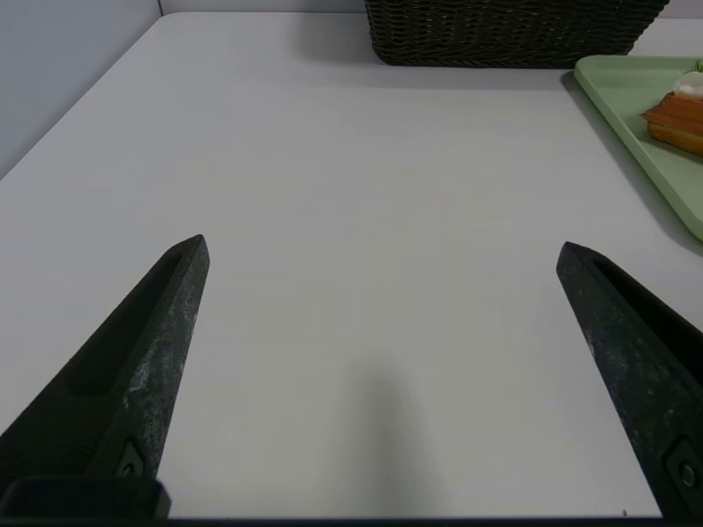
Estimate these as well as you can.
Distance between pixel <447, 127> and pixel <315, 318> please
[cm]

20 centimeters

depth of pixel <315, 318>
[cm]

22 centimeters

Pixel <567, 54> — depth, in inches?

17 inches

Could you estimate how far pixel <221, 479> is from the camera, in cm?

17 centimeters

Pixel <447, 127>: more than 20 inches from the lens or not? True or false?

False

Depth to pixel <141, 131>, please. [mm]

350 millimeters

